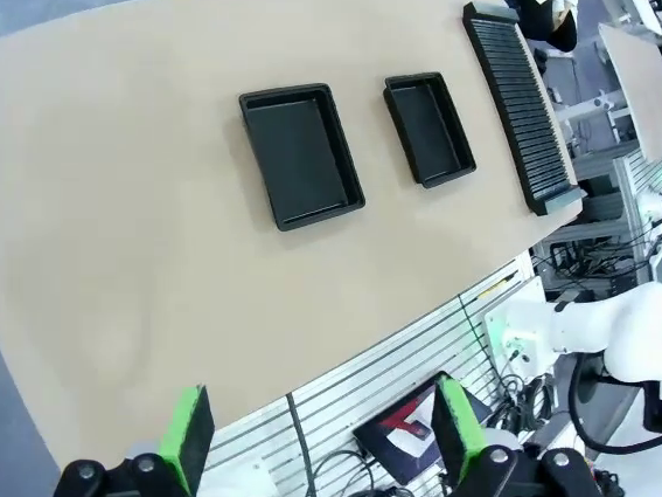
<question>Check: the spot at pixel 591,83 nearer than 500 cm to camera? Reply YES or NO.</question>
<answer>YES</answer>
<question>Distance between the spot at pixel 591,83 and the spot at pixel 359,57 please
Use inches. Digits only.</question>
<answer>138.4</answer>
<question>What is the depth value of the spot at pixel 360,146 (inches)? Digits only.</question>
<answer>25.0</answer>
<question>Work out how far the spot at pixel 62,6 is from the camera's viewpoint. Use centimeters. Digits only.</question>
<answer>113.7</answer>
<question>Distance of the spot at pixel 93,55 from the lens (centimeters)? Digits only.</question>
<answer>45.1</answer>
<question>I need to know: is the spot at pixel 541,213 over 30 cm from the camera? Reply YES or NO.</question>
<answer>YES</answer>
